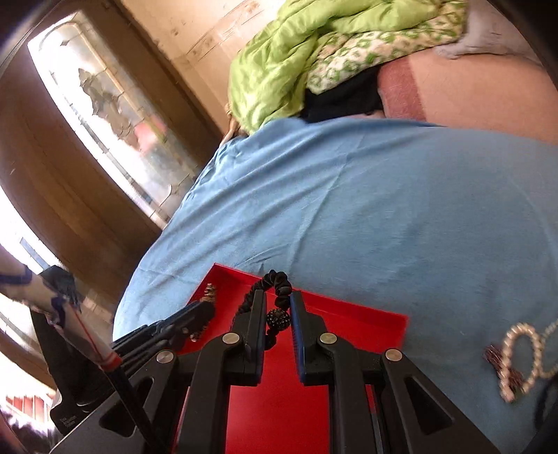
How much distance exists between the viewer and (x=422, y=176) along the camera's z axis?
0.823ft

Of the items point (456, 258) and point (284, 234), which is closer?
point (456, 258)

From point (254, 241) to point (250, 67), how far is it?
0.56 meters

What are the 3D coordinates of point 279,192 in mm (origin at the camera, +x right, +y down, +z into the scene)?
(8, -85, 371)

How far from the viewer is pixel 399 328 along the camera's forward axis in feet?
0.47

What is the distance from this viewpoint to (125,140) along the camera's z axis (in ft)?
2.25

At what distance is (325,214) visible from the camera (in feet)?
0.95

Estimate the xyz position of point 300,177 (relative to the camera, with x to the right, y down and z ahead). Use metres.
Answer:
(0.046, -0.116, 0.377)

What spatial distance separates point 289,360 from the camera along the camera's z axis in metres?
0.18

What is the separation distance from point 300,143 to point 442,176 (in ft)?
0.97

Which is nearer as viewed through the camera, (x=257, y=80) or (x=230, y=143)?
(x=257, y=80)

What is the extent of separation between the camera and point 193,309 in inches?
6.67

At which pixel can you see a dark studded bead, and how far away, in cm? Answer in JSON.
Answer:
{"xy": [278, 318], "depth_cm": 11.3}

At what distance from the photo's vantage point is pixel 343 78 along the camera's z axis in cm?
40.1

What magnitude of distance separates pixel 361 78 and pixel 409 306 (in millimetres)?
526

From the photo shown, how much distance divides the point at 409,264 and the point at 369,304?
0.06m

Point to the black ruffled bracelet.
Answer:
(276, 284)

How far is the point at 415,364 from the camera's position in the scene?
127 mm

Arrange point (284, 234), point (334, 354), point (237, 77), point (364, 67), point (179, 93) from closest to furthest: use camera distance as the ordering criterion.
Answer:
point (334, 354) < point (284, 234) < point (364, 67) < point (237, 77) < point (179, 93)
